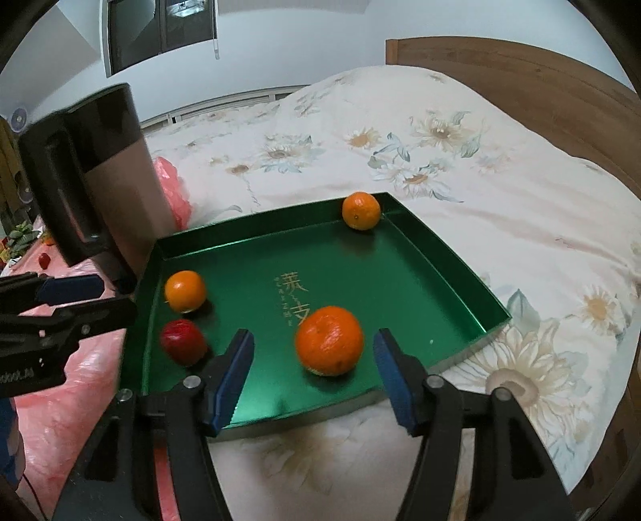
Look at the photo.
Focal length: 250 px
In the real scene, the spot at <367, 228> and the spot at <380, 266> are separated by 5.6 cm, point to point.
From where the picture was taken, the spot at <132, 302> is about 11.5 cm away.
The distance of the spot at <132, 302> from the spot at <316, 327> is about 11.4 cm.
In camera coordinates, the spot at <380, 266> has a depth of 24.2 cm.
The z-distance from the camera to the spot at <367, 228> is 27.5 cm.
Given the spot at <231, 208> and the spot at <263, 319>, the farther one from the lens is the spot at <231, 208>.
